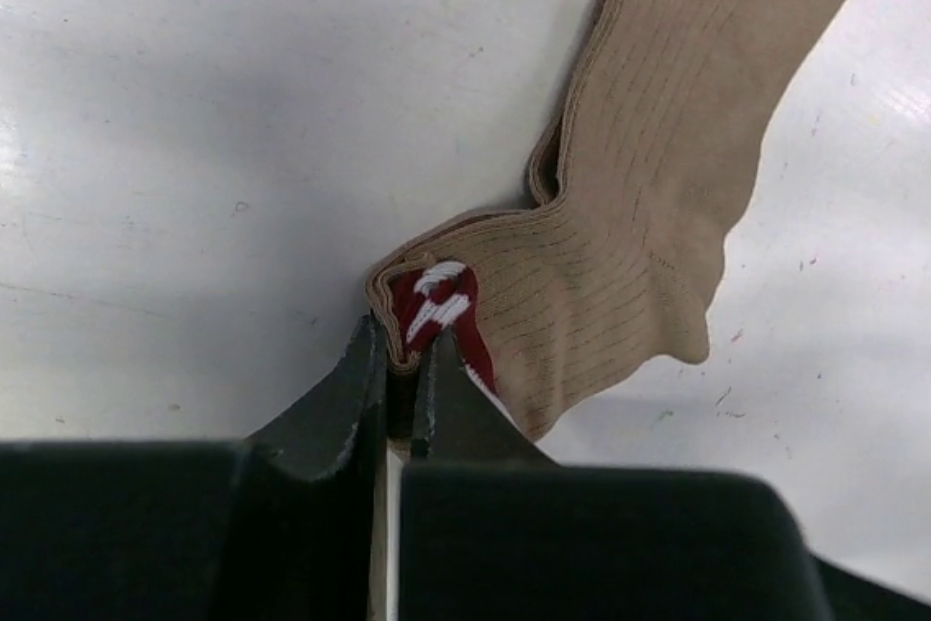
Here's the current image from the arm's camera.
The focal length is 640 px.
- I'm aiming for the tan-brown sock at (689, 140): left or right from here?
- Should be right.
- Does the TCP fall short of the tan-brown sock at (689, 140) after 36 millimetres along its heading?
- Yes
